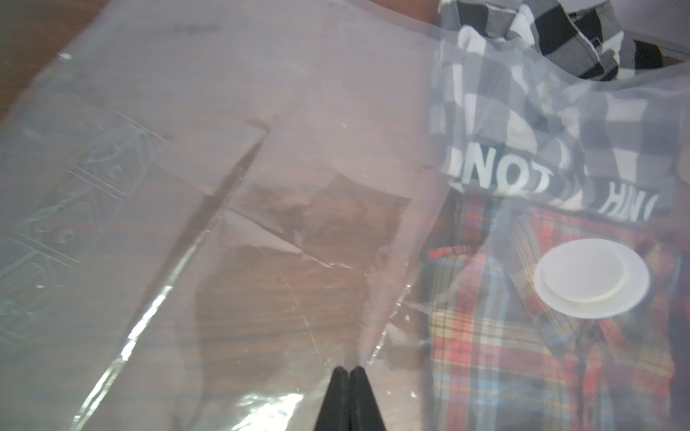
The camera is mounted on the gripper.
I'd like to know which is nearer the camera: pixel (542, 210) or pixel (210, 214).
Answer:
pixel (210, 214)
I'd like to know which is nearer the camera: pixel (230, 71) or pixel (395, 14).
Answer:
pixel (230, 71)
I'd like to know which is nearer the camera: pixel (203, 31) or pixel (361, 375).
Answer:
pixel (361, 375)
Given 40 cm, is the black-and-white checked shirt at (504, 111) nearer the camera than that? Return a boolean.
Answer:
true
